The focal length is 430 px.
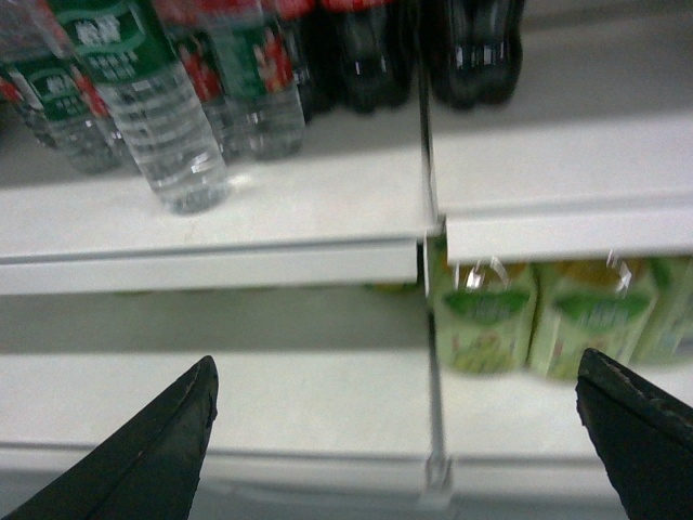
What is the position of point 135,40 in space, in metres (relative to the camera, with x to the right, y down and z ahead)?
(-0.136, -0.143, 0.267)

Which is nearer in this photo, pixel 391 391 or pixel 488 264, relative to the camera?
pixel 488 264

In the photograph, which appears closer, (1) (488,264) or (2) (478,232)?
(2) (478,232)

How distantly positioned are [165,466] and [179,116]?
288 mm

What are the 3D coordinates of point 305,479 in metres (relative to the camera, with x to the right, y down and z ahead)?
(-0.050, 0.217, 0.444)

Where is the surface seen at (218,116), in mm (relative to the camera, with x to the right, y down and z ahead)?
(-121, -136, 380)

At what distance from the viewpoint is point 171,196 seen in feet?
1.139

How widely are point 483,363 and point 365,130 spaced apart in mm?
272

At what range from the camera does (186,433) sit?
82mm

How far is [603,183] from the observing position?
290 millimetres

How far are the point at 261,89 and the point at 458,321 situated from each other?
10.84 inches

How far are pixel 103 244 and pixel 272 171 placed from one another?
0.153 metres

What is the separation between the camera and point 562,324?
39.2cm

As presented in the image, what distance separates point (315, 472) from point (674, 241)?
14.75 inches

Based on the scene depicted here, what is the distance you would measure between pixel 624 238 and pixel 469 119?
172 millimetres

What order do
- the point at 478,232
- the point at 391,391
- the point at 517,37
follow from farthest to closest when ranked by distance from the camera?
the point at 391,391 > the point at 517,37 > the point at 478,232

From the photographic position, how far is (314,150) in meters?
0.406

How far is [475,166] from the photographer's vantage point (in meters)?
0.328

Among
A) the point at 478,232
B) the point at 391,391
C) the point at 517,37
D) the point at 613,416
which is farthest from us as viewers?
the point at 391,391

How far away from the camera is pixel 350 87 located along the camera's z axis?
419 mm

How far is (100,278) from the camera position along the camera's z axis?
35.2 centimetres

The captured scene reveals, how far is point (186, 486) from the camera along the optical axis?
0.273 feet

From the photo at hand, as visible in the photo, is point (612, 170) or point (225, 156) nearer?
point (612, 170)
